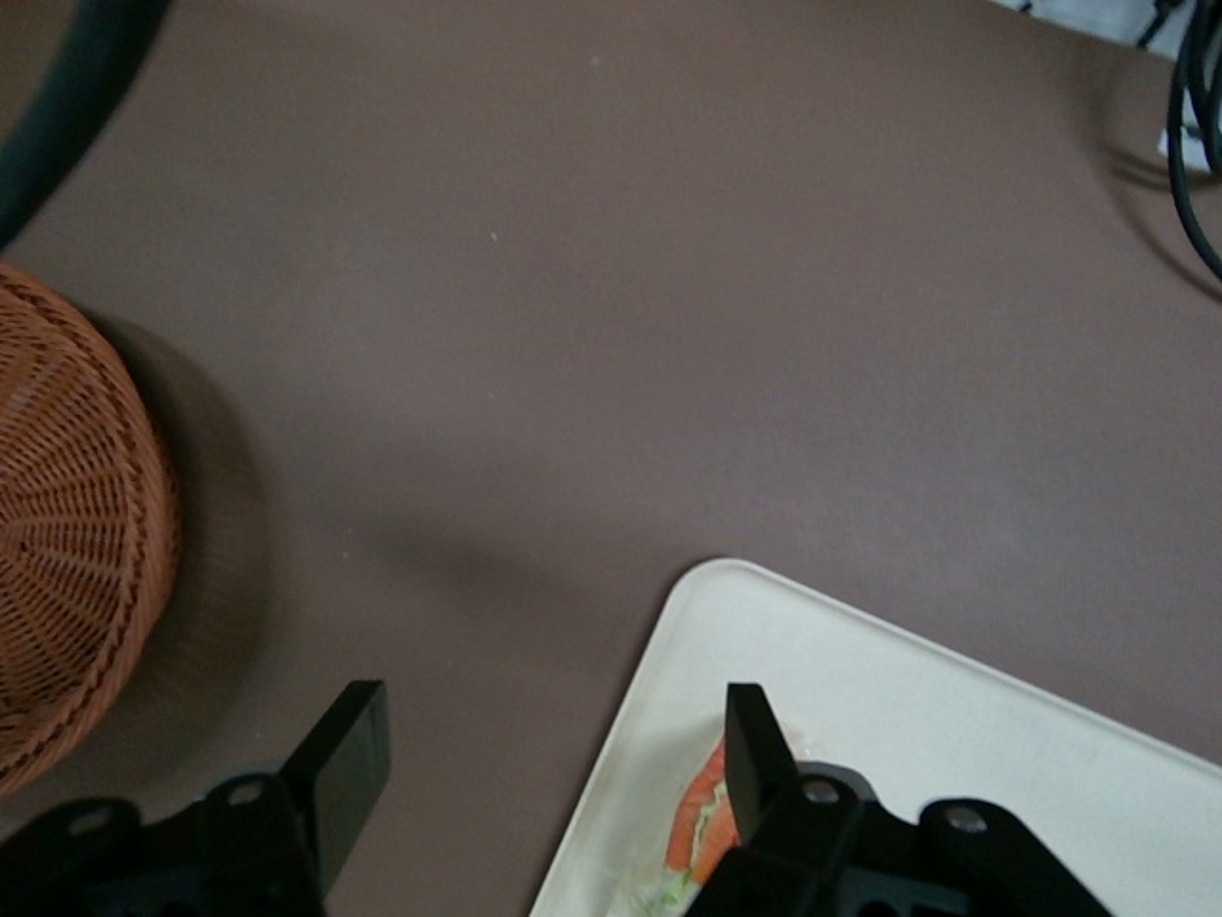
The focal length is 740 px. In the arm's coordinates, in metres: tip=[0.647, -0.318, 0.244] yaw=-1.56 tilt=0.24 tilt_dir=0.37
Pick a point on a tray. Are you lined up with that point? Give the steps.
Tray: at (915, 707)
Where the gripper would land: (630, 593)
Gap right in the image ≈ 0.148 m
Gap up in the image ≈ -0.060 m
Image right, in the arm's axes = (cos(yaw), sin(yaw)) = (cos(-1.56), sin(-1.56)) = (0.011, -1.000)
Image up, in the arm's axes = (-sin(yaw), cos(yaw)) = (1.000, 0.011)
Move = gap right × image right + gap up × image up = 0.148 × (0.011, -1.000) + (-0.060) × (1.000, 0.011) = (-0.058, -0.149) m
New position = tip + move = (0.647, -0.318) + (-0.058, -0.149) = (0.589, -0.467) m
Length of the move = √((-0.058)² + (-0.149)²) = 0.160 m
Lined up (within 0.02 m)? 0.160 ≥ 0.02, so no
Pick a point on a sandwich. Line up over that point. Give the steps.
Sandwich: at (705, 833)
Where the gripper would land: (630, 593)
Gap right in the image ≈ 0.036 m
Gap up in the image ≈ -0.093 m
Image right, in the arm's axes = (cos(yaw), sin(yaw)) = (cos(-1.56), sin(-1.56)) = (0.011, -1.000)
Image up, in the arm's axes = (-sin(yaw), cos(yaw)) = (1.000, 0.011)
Move = gap right × image right + gap up × image up = 0.036 × (0.011, -1.000) + (-0.093) × (1.000, 0.011) = (-0.093, -0.037) m
New position = tip + move = (0.647, -0.318) + (-0.093, -0.037) = (0.554, -0.355) m
Length of the move = √((-0.093)² + (-0.037)²) = 0.100 m
Lined up to begin with (within 0.02 m)? 0.100 ≥ 0.02, so no
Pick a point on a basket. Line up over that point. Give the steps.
Basket: at (75, 535)
Where the gripper would land: (630, 593)
Gap right in the image ≈ -0.309 m
Gap up in the image ≈ 0.034 m
Image right, in the arm's axes = (cos(yaw), sin(yaw)) = (cos(-1.56), sin(-1.56)) = (0.011, -1.000)
Image up, in the arm's axes = (-sin(yaw), cos(yaw)) = (1.000, 0.011)
Move = gap right × image right + gap up × image up = -0.309 × (0.011, -1.000) + 0.034 × (1.000, 0.011) = (0.031, 0.309) m
New position = tip + move = (0.647, -0.318) + (0.031, 0.309) = (0.678, -0.009) m
Length of the move = √(0.031² + 0.309²) = 0.311 m
Lined up to begin with (within 0.02 m)? 0.311 ≥ 0.02, so no
